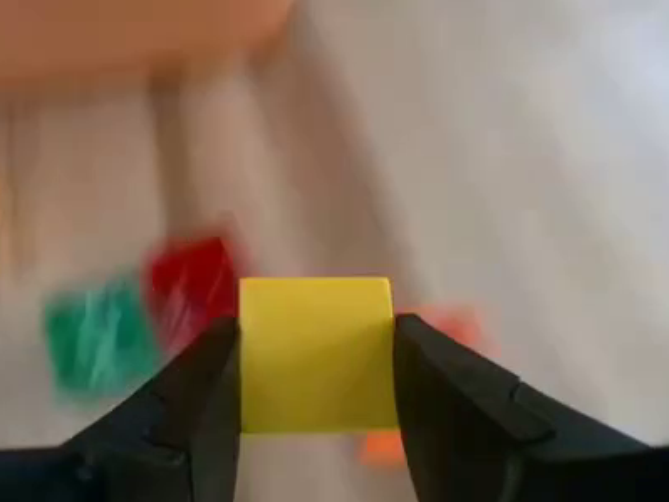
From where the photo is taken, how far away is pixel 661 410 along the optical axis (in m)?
0.199

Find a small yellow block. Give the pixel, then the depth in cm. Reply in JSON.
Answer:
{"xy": [314, 353], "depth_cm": 10.0}

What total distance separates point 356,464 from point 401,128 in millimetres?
135

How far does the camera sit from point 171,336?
179 mm

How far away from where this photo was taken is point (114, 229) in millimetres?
197

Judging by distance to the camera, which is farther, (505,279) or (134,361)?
(505,279)

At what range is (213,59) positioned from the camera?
235 millimetres

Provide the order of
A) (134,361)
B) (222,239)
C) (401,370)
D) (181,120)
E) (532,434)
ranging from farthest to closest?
(181,120) > (222,239) > (134,361) > (401,370) > (532,434)

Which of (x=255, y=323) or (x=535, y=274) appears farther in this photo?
(x=535, y=274)

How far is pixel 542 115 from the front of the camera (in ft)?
0.813

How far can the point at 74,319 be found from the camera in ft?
0.583

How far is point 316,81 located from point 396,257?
0.088 m

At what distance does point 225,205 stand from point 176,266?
3.4 cm

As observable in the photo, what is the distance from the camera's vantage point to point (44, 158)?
20.5cm

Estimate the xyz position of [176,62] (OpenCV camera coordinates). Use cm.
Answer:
(-6.9, -8.2, 22.9)

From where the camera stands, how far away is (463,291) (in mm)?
207

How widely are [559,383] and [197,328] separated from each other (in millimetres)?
126

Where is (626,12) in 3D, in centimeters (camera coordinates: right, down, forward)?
(14.2, -11.7, 28.2)
